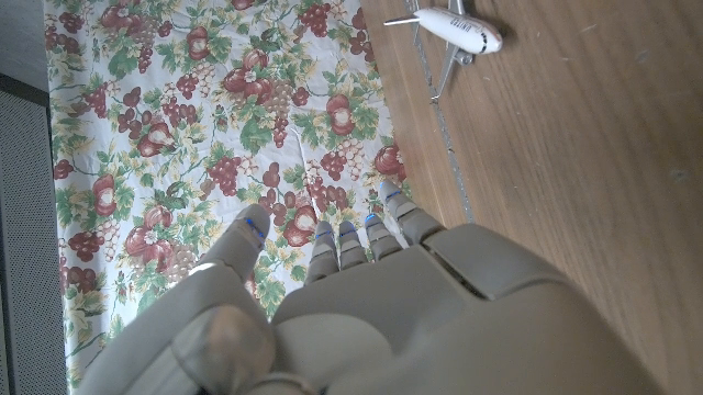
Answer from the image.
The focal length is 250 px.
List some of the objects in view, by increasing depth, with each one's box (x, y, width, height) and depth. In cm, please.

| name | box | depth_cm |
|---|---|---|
| white toy airplane | [384, 0, 118, 100] | 17.0 |
| fruit print tablecloth | [45, 0, 360, 388] | 60.9 |

